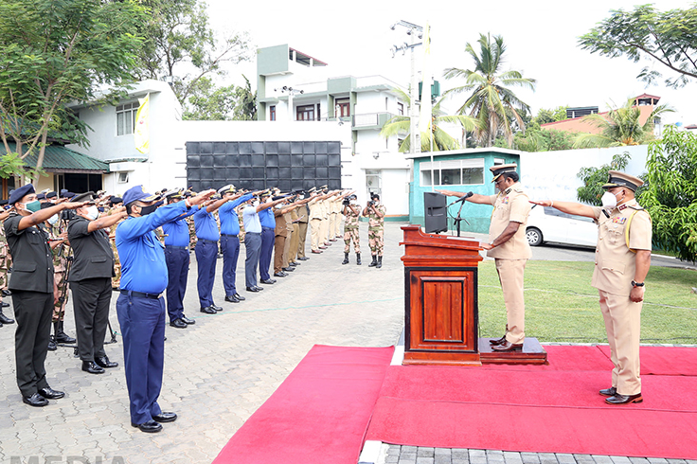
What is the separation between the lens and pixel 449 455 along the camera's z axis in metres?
3.76

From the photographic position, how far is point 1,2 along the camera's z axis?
1601 cm

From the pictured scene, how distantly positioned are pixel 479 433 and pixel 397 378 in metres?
1.25

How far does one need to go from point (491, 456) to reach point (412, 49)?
19.8 metres

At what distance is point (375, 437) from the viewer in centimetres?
395

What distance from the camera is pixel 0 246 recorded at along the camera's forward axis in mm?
8574

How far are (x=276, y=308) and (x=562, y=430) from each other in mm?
5656

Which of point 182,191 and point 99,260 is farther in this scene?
point 182,191

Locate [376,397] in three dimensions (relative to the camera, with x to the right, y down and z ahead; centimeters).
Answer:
(25, 150, 487)

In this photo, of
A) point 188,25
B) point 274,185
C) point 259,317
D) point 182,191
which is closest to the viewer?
point 259,317

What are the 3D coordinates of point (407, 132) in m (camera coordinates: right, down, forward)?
(3.84, -6.53, 34.48)

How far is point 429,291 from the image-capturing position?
218 inches

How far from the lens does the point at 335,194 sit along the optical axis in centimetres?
1807

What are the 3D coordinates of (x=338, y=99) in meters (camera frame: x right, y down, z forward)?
(-0.70, -9.17, 36.42)

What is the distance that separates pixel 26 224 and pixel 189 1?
2816 centimetres

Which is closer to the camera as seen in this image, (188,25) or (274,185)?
(274,185)

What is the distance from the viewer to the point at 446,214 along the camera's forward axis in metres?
6.15

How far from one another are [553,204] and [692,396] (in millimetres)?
2006

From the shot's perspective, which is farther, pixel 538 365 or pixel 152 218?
pixel 538 365

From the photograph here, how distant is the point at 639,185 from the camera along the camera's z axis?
483cm

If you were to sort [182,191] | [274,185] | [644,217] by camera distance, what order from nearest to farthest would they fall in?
1. [644,217]
2. [182,191]
3. [274,185]

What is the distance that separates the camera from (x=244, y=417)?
14.9 ft

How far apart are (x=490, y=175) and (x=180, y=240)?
17.4 meters
